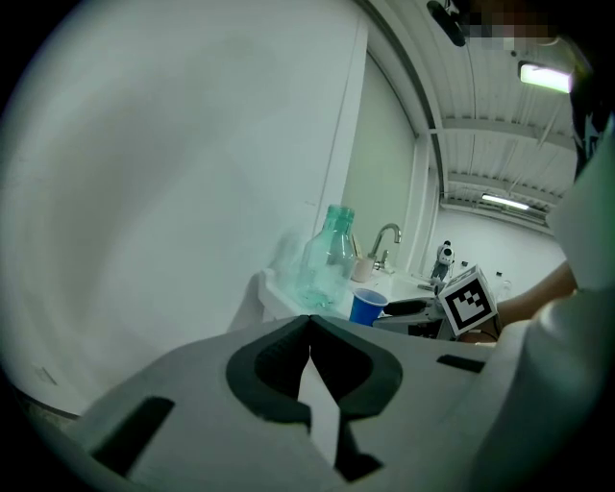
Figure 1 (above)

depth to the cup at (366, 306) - 24.4 centimeters
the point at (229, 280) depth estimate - 30.7 centimeters
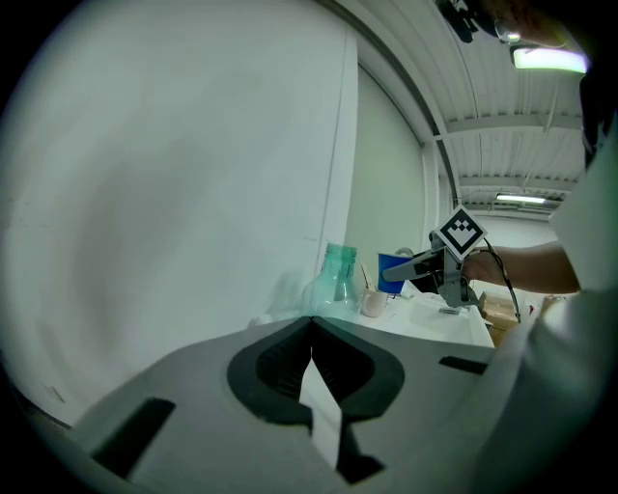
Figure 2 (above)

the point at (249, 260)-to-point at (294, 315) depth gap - 4.8 centimeters
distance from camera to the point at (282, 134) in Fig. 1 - 30.2 centimeters
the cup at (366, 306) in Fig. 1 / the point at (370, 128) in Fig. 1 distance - 99.5 centimeters
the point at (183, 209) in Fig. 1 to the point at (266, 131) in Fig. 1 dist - 24.6 centimeters
